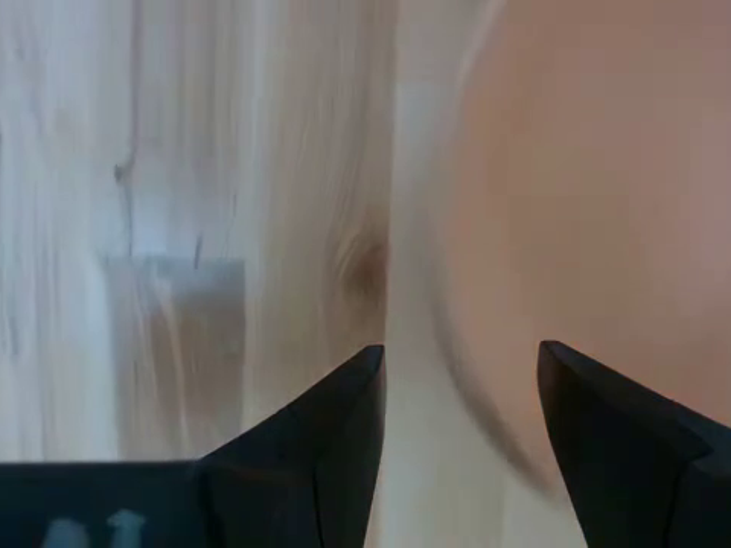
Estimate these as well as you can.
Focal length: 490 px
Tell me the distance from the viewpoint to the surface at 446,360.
The surface at 446,360 sits about 16cm away.
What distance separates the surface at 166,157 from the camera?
It's about 15cm away.
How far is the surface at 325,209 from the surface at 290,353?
Best guess: 5cm.
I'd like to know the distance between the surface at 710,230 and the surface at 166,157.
Around 19cm.
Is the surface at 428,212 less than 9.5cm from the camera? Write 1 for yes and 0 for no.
0
